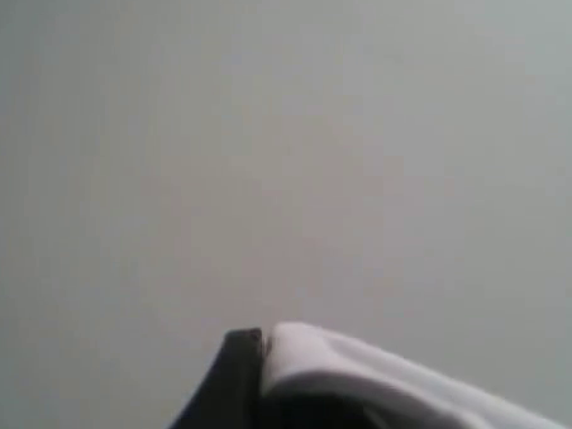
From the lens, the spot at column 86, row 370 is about 36.4 centimetres away.
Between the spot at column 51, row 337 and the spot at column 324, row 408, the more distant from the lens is the spot at column 51, row 337.
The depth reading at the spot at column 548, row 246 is 40.4 centimetres.
